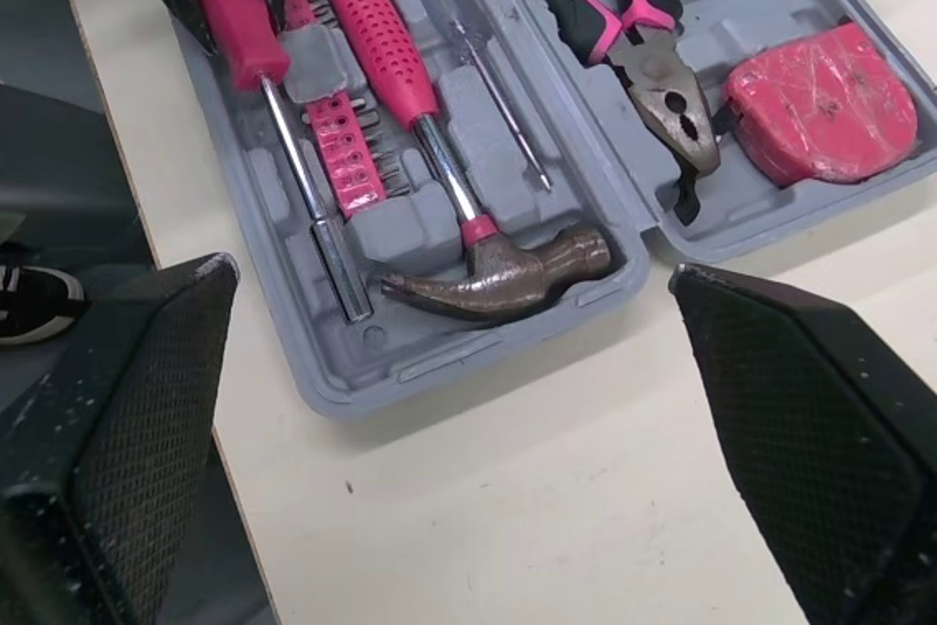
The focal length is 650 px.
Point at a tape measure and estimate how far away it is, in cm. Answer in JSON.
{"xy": [822, 106], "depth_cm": 23.1}
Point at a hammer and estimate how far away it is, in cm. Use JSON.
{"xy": [368, 22], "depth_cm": 24.7}
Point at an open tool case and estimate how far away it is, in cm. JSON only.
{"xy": [378, 386], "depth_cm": 19.7}
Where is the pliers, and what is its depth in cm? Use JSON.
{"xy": [624, 32], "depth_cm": 25.0}
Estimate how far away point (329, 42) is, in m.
0.244
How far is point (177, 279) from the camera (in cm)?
8.4
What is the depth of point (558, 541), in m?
0.200
